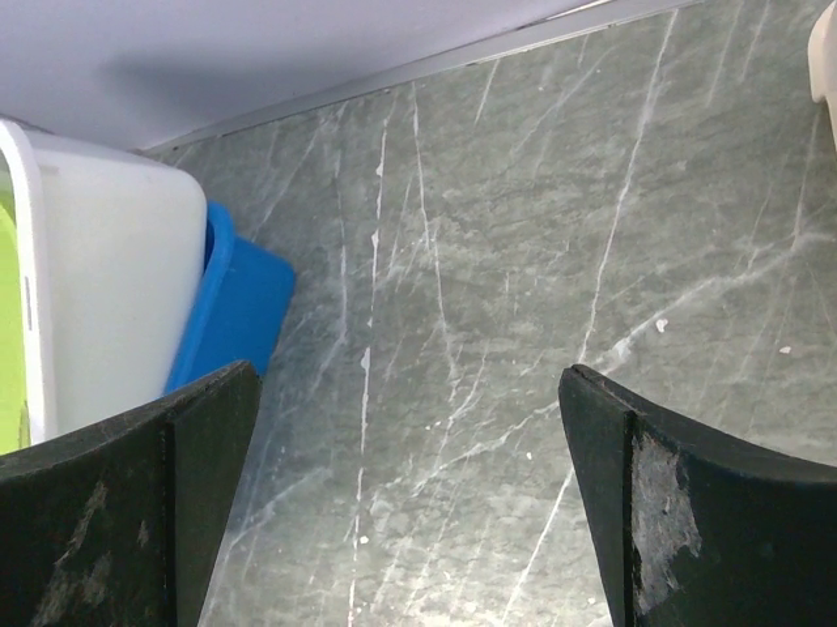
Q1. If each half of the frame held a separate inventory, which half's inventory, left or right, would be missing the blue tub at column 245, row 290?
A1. Right

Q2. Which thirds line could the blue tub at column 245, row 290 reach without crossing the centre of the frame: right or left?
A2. Left

